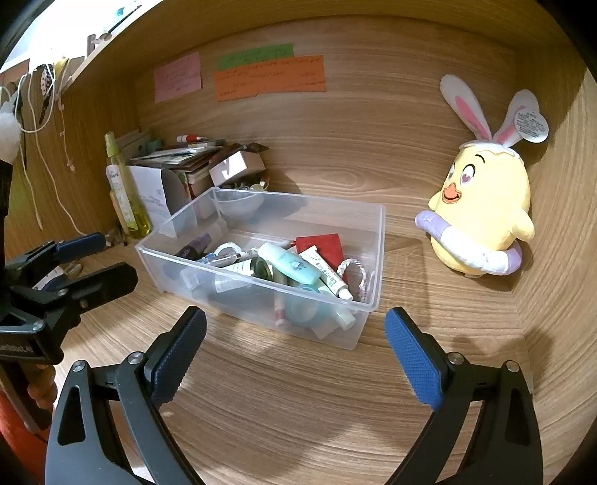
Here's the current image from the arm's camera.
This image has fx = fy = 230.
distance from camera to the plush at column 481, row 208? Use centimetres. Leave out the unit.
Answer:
18.6
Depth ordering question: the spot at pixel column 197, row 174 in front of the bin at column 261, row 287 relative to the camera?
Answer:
No
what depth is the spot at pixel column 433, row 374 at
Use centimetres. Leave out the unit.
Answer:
6.1
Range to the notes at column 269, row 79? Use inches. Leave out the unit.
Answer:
12.2
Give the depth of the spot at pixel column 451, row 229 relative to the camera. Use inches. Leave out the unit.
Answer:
8.2
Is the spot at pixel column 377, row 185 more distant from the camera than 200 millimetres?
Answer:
Yes
